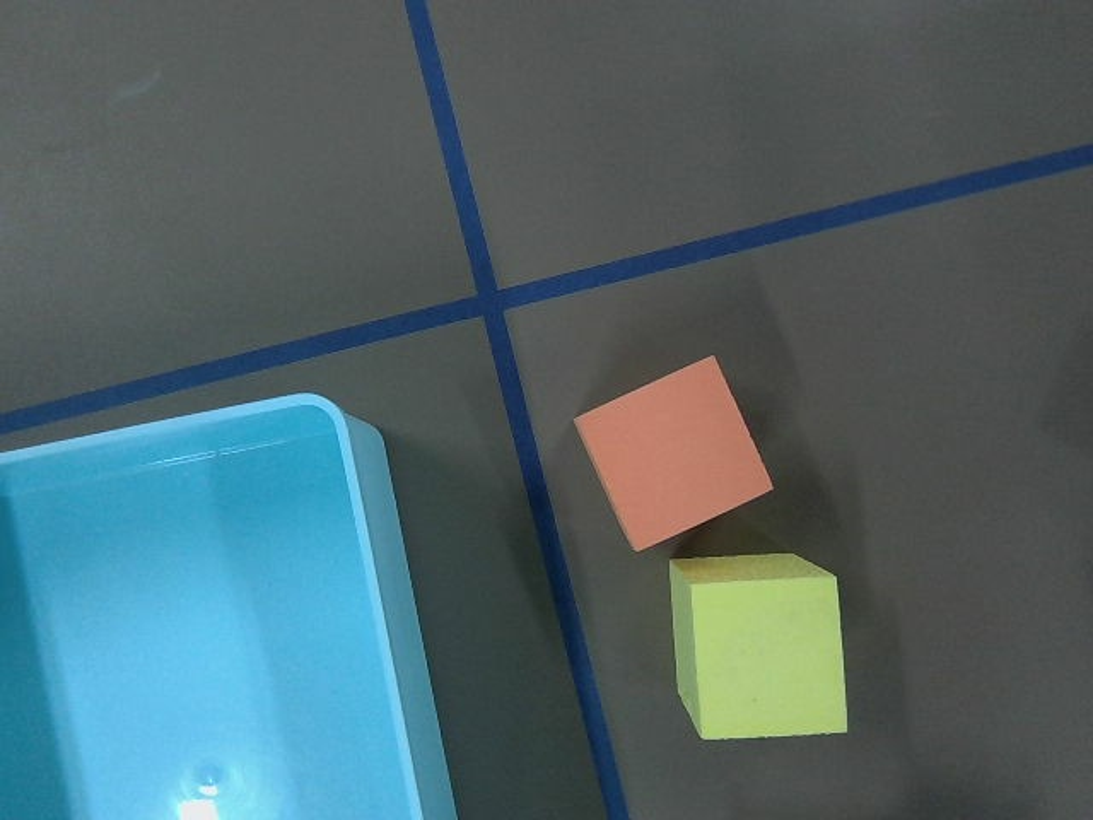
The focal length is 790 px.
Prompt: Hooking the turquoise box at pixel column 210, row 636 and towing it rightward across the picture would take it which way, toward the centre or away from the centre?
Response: toward the centre

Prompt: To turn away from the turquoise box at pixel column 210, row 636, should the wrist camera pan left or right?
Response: right

